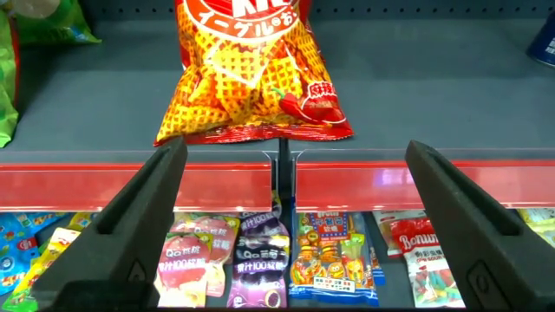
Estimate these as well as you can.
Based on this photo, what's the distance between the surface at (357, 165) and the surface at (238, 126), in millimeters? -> 96mm.
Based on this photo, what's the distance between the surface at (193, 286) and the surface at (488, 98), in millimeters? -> 585mm.
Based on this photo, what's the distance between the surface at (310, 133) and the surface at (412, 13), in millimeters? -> 330mm.
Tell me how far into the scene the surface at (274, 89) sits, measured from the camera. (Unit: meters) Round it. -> 0.20m.
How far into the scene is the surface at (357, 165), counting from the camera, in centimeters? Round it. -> 21cm.
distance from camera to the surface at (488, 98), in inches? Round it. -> 11in.
